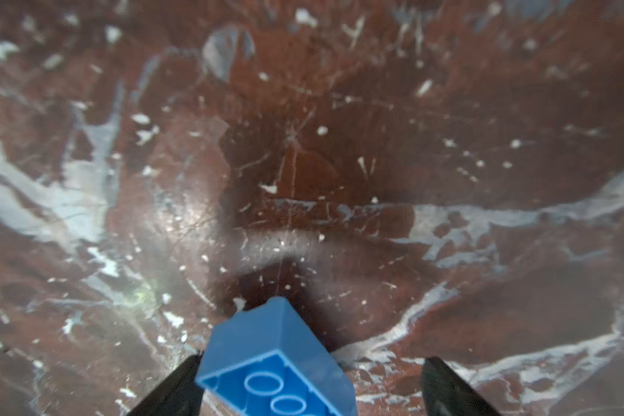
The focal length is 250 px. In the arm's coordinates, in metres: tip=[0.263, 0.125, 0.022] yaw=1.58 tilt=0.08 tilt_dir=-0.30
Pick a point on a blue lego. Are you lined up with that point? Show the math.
Blue lego: at (268, 368)
Going straight down, the gripper lands at: (306, 368)
Offset right in the picture: about -0.012 m
Offset up in the picture: about 0.012 m
Picture right, in the arm's axes = (cos(yaw), sin(yaw)) = (cos(1.58), sin(1.58)) = (-0.009, 1.000)
Picture up, in the arm's axes = (-sin(yaw), cos(yaw)) = (-1.000, -0.009)
Move = offset right * picture right + offset up * picture up = -0.012 * (-0.009, 1.000) + 0.012 * (-1.000, -0.009) = (-0.012, -0.012) m
Goal = tip + move = (0.263, 0.125) + (-0.012, -0.012) = (0.251, 0.113) m
Distance to move = sqrt((-0.012)^2 + (-0.012)^2) = 0.017 m
Lined up (within 0.02 m)? 0.017 < 0.02, so yes
